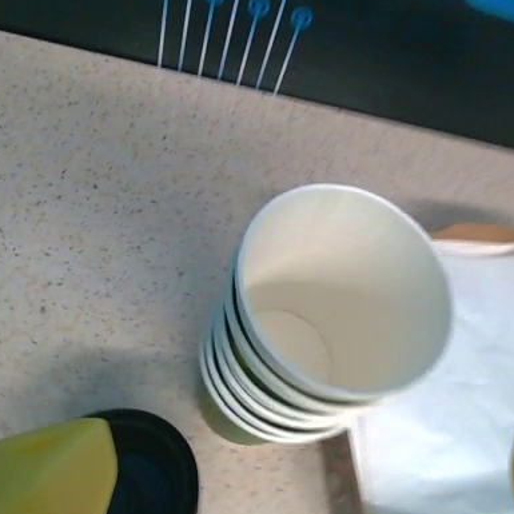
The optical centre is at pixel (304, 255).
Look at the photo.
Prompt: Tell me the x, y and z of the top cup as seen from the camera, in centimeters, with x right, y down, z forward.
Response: (2.4, 3.2, 26.0)

